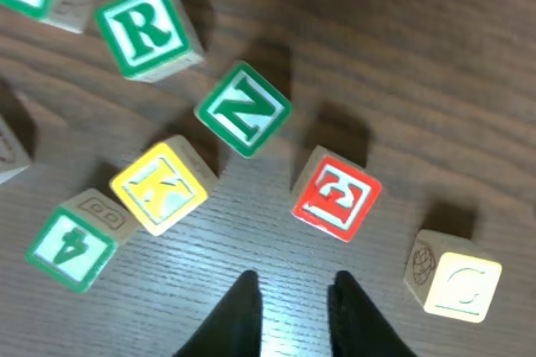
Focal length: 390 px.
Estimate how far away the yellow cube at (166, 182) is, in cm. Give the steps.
True span ≈ 3.8 cm
Edges: (131, 211), (200, 156)
Apparent span = √((200 − 131)² + (211 − 156)²) = 88 px
Distance = focal length × true span ÷ apparent span = 390 × 3.8 ÷ 88 = 16.8 cm
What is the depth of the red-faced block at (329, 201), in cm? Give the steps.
True span ≈ 3.2 cm
Edges: (315, 226), (351, 162)
Apparent span = √((351 − 315)² + (226 − 162)²) = 73 px
Distance = focal length × true span ÷ apparent span = 390 × 3.2 ÷ 73 = 17.1 cm
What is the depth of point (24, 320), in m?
0.198
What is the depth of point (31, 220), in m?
0.190
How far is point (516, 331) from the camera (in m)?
0.212
